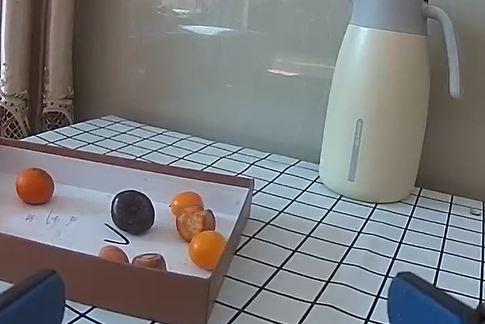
<question>What are the camera-frame x, y, z coordinates of the cream thermos jug, in inches? The axes are x right, y up, z backward.</question>
<answer>(7.2, 3.0, -22.9)</answer>
